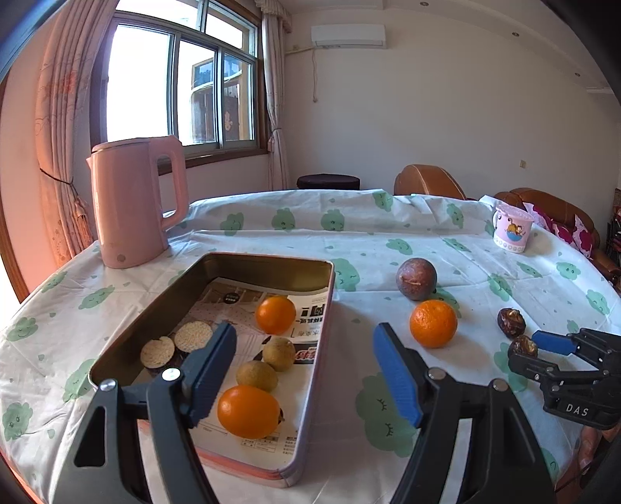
Query: Depth of the point at (447, 323) from the viewer, in inches?
Result: 6.8 inches.
Query: Give me the depth of the pink kettle located at (131, 202). Measure in inches.
Result: 11.8 inches.
Query: Work out how far the point at (435, 254) is from the camera's viewpoint. Measure in inches.
Result: 13.6 inches.
Query: quick q: the point at (432, 148) under 30 inches from the cam? Yes or no?
Result: No.
Query: Estimate the camera's range to the point at (406, 209). Measure in inches.
Result: 17.3 inches.
Query: Pick the farther one: the point at (247, 67) or the point at (484, 342).
Result: The point at (247, 67).
